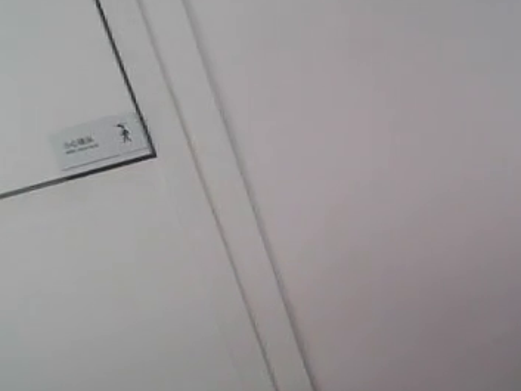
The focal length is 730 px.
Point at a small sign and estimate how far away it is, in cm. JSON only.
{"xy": [102, 140], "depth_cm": 119.7}
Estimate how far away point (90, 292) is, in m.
1.27
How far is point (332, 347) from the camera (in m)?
1.28
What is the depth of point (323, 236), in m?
1.21
